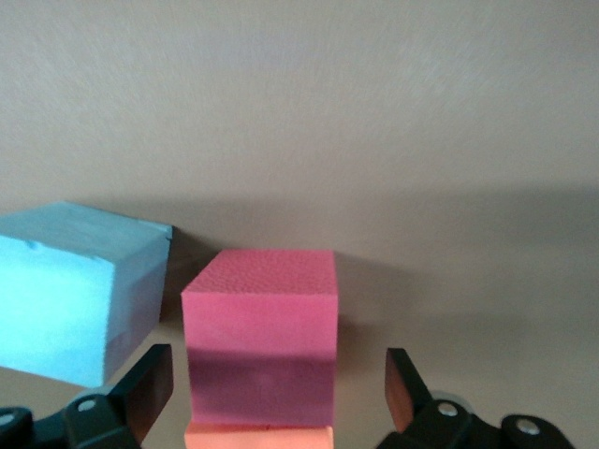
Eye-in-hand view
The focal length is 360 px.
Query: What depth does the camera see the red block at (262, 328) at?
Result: 13.4 centimetres
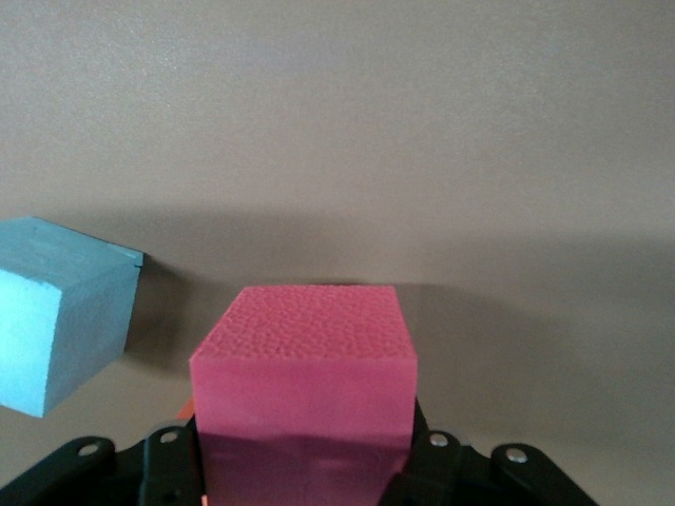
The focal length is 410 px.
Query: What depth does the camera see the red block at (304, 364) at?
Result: 11.1 centimetres
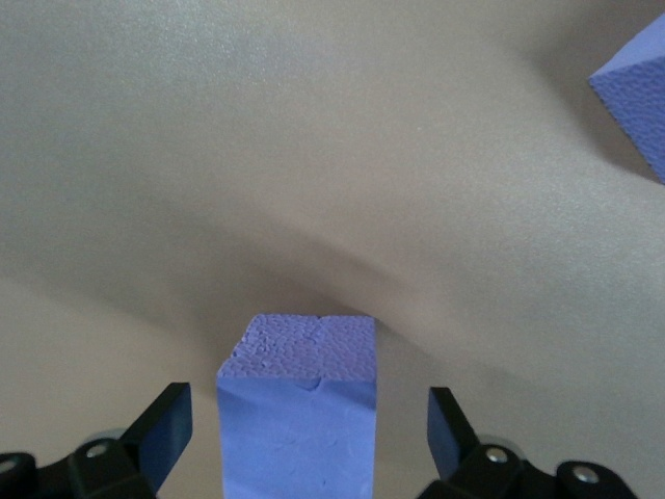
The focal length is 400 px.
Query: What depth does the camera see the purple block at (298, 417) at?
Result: 14.9 centimetres
